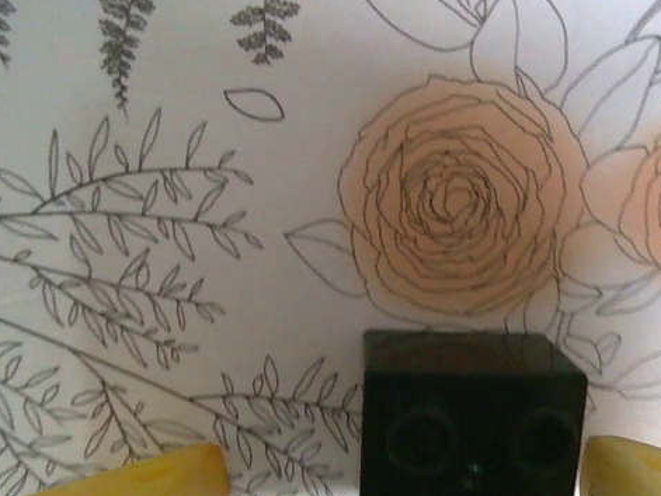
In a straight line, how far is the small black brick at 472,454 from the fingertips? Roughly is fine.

2 centimeters

